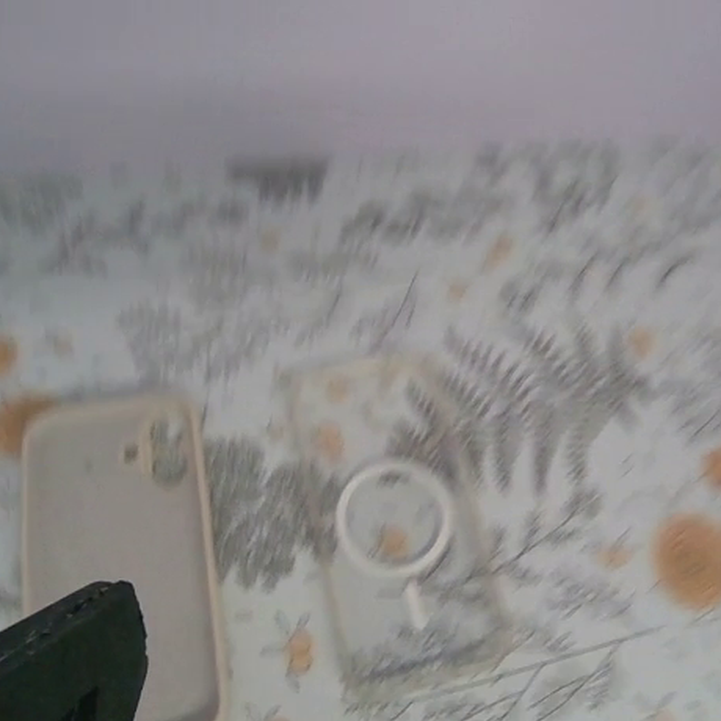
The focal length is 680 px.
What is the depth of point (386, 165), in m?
0.404
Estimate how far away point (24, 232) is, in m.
0.350
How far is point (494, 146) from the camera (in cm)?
42.2
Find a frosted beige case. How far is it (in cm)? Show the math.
Position in the image: (116, 525)
Endpoints: (23, 586), (213, 565)
Apparent size = sqrt((213 - 23)^2 + (586 - 565)^2) = 191 px
True size: about 7.9 cm
Distance = focal length * true size / apparent size = 680 * 7.9 / 191 = 28.1 cm
